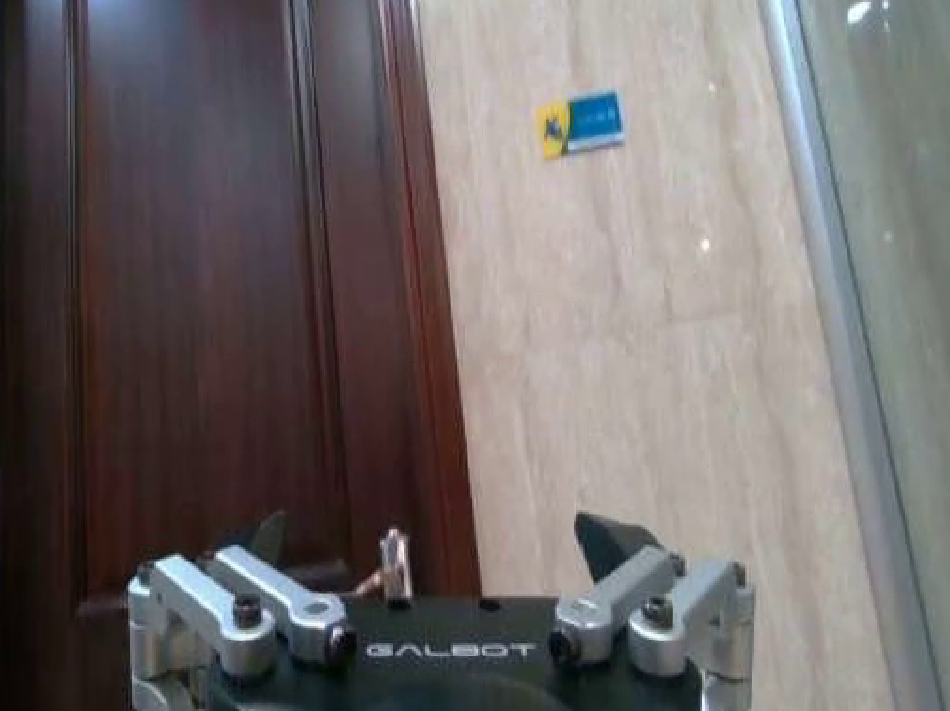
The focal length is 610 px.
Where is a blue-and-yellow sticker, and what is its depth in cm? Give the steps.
Pixel: (578, 125)
Endpoints: (538, 134), (622, 115)
Span in the image = sqrt((622 - 538)^2 + (134 - 115)^2) = 86 px
Actual span ≈ 12.6 cm
Depth = focal length * actual span / span in the image = 610 * 12.6 / 86 = 89.4 cm
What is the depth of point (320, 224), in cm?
101.5
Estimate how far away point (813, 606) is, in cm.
77.3
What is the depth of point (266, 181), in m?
1.035
